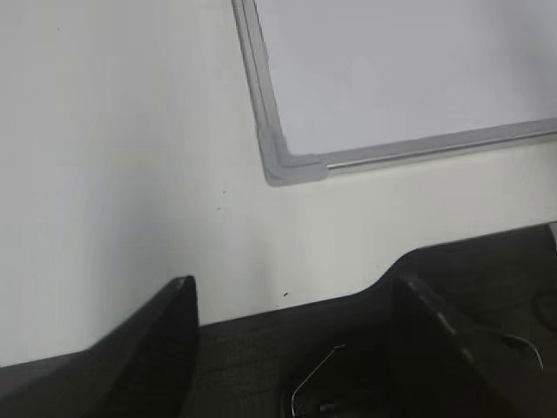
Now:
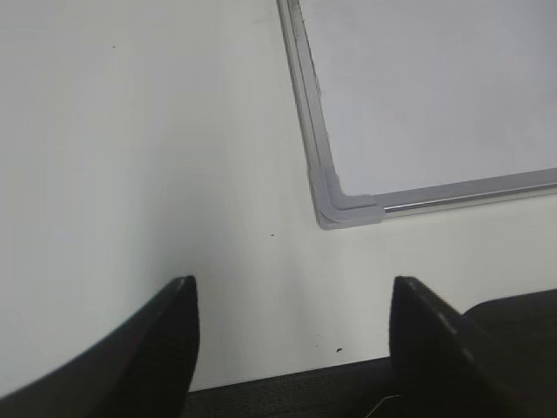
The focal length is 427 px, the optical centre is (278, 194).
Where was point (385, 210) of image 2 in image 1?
[329, 167]
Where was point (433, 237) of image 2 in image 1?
[372, 192]
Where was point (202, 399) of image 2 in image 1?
hidden
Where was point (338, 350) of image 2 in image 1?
[285, 294]
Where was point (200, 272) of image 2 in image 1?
[153, 228]
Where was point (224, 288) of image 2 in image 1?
[177, 243]
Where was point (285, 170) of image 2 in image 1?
[235, 130]
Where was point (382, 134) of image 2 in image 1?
[327, 96]
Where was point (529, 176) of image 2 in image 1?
[458, 135]
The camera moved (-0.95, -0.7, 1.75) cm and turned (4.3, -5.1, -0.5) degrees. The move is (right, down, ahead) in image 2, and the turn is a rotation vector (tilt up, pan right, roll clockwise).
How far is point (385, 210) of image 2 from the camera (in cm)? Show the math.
Match in image 1: (329, 167)
Lens distortion: small
With the camera's turn undone = (329, 167) rotated by (-4.3, 5.1, 0.5) degrees = (368, 200)
Disparity in x = 368 − 385 = -17 px
Pixels from centre = 368 − 278 = 90 px
Depth = (focal length × move right − pixels from centre × move ahead) / disparity = (427 × (-0.95) − 90 × 1.75) / (-17) = (-405.65 − 157.5) / (-17) = -563.15 / (-17) = 33.1 cm
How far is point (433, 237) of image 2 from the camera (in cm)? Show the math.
Match in image 1: (372, 192)
Lens distortion: small
With the camera's turn undone = (372, 192) rotated by (-4.3, 5.1, 0.5) degrees = (413, 225)
Disparity in x = 413 − 433 = -20 px
Pixels from centre = 413 − 278 = 135 px
Depth = (focal length × move right − pixels from centre × move ahead) / disparity = (427 × (-0.95) − 135 × 1.75) / (-20) = (-405.65 − 236.25) / (-20) = -641.9 / (-20) = 32.1 cm
